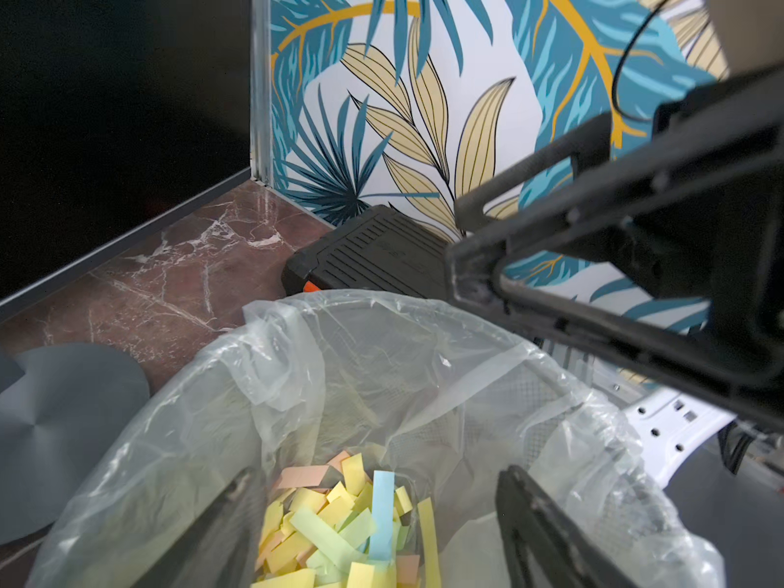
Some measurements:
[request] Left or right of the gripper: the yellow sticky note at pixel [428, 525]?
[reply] right
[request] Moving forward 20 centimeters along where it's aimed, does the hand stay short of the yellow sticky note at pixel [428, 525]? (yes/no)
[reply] No.
